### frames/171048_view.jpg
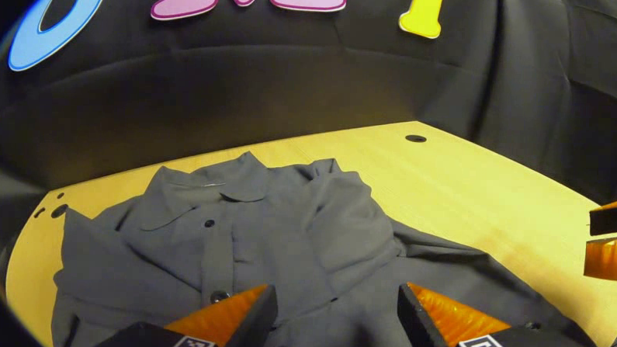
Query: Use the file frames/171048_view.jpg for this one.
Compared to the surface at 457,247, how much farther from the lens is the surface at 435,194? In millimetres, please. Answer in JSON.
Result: {"value_mm": 129}
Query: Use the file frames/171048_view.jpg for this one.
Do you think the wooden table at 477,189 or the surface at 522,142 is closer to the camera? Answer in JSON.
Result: {"value": "wooden table at 477,189"}
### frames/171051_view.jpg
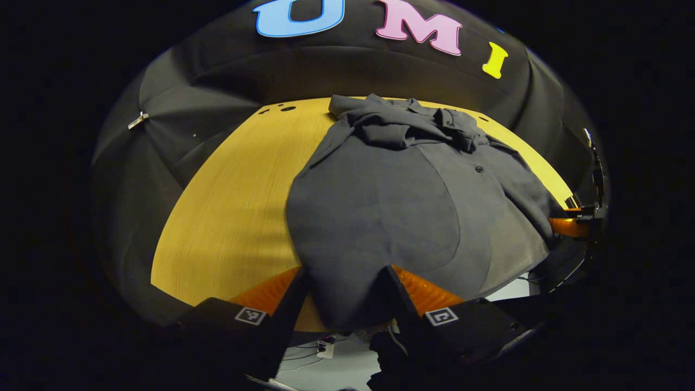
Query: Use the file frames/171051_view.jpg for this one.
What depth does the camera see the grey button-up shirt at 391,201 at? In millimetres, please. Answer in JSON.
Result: {"value_mm": 202}
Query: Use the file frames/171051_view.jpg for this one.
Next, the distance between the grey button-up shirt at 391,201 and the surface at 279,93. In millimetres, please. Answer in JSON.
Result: {"value_mm": 682}
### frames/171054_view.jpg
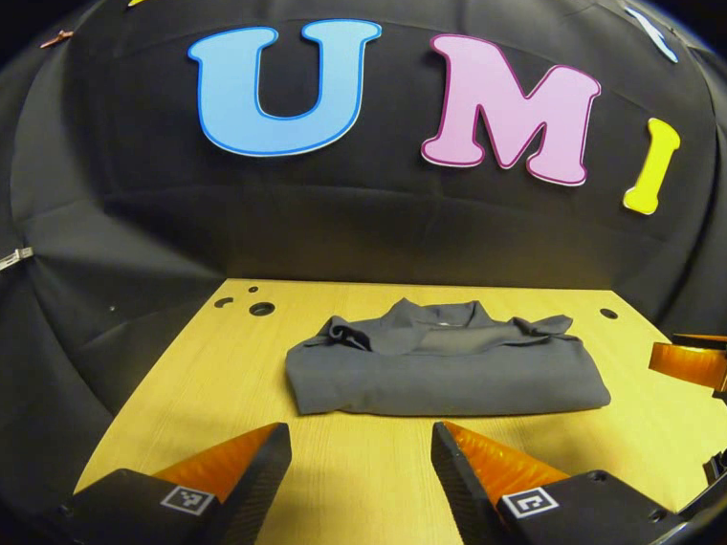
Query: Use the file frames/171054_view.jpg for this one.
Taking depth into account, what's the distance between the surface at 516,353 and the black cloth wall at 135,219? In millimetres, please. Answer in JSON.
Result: {"value_mm": 851}
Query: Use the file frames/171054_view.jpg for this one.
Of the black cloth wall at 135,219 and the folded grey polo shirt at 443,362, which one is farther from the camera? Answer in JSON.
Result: {"value": "black cloth wall"}
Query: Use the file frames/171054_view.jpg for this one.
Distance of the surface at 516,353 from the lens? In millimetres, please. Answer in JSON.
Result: {"value_mm": 450}
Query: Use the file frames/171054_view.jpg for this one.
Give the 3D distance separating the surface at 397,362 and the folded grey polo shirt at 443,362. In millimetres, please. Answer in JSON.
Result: {"value_mm": 72}
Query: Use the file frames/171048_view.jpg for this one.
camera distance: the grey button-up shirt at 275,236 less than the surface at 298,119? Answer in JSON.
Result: {"value": true}
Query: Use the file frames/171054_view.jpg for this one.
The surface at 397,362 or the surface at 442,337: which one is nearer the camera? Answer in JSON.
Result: {"value": "surface at 397,362"}
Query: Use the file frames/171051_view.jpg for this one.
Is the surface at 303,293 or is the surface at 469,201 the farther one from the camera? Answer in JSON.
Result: {"value": "surface at 469,201"}
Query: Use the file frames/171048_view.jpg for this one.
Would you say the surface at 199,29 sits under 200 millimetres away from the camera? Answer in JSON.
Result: {"value": false}
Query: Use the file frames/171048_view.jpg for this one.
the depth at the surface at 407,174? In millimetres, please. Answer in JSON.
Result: {"value_mm": 398}
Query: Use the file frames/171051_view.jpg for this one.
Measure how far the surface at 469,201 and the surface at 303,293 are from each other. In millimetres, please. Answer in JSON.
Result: {"value_mm": 233}
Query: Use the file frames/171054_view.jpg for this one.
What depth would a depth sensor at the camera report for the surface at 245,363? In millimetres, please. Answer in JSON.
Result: {"value_mm": 459}
